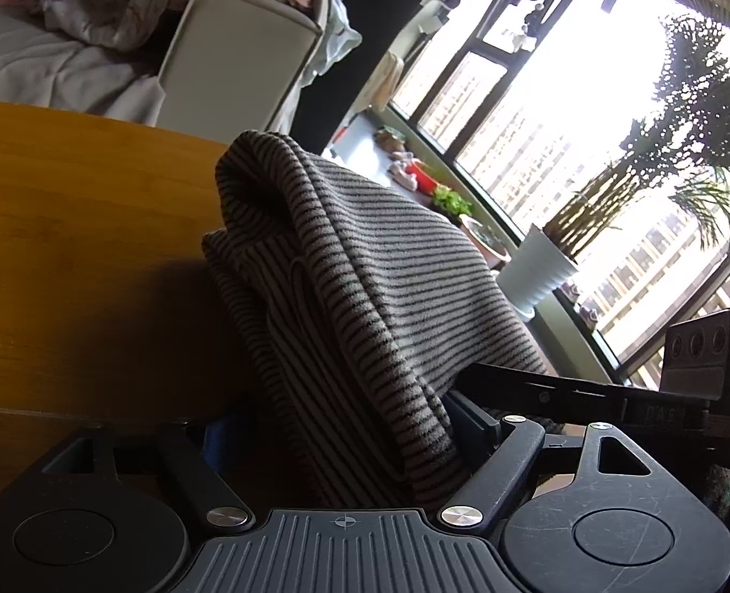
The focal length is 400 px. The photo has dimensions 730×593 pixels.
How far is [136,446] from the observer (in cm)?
8.3

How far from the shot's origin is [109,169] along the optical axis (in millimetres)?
217

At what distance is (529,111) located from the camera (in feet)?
7.700

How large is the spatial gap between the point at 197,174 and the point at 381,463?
248 mm

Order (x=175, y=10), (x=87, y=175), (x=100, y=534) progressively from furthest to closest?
(x=175, y=10) → (x=87, y=175) → (x=100, y=534)

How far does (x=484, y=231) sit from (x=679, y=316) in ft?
3.934

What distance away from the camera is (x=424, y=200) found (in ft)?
7.894

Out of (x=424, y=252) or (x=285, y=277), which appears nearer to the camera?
(x=285, y=277)

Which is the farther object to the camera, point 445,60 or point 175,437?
point 445,60

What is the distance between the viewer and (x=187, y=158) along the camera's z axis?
276 millimetres

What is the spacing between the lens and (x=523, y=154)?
238.9 cm

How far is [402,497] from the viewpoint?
4.50 inches

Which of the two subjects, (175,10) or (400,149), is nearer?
(175,10)

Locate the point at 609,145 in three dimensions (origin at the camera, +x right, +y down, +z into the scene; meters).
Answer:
(1.411, -0.865, 1.859)

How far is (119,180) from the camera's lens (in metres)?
0.216

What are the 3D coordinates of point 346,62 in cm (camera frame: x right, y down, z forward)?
(-4.8, -73.2, 109.4)

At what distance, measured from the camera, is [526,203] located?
235.9 centimetres

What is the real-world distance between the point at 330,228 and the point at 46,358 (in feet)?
0.406

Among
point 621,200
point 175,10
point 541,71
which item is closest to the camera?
point 175,10

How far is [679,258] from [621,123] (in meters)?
0.862

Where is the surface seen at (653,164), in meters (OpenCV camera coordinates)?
(1.327, -0.608, 1.402)

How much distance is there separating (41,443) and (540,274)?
186.4 centimetres

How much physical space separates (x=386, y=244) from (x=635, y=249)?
205.5 centimetres
